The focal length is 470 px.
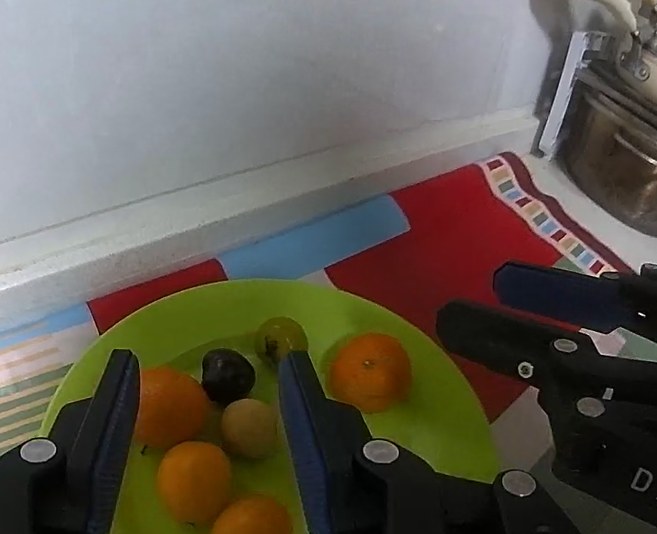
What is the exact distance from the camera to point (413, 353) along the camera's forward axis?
26.1 centimetres

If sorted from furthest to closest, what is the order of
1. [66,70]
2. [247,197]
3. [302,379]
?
[247,197], [66,70], [302,379]

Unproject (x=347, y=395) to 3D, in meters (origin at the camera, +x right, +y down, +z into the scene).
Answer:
(0.011, 0.062, 0.226)

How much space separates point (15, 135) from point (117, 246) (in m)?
0.09

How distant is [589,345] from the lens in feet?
0.39

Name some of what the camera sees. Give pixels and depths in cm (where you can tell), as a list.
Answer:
- dark plum (228,376): 22.0 cm
- greenish fruit (280,337): 24.2 cm
- small tan fruit (250,427): 20.5 cm
- green plate (436,454)

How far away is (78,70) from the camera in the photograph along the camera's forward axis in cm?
18.3

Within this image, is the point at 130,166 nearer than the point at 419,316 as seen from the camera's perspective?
Yes

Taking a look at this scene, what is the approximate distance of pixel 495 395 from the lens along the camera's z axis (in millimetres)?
271

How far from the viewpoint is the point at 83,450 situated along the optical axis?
74 millimetres

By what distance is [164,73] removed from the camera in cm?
21.5

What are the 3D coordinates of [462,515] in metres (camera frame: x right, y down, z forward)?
(0.026, 0.042, 0.072)

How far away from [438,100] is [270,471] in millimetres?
321

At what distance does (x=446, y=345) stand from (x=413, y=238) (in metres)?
0.21

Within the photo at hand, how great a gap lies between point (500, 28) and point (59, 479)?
18.22 inches

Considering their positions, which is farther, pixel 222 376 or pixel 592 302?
pixel 222 376

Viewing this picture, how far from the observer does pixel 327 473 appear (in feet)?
0.26

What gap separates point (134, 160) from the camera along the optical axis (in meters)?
0.23
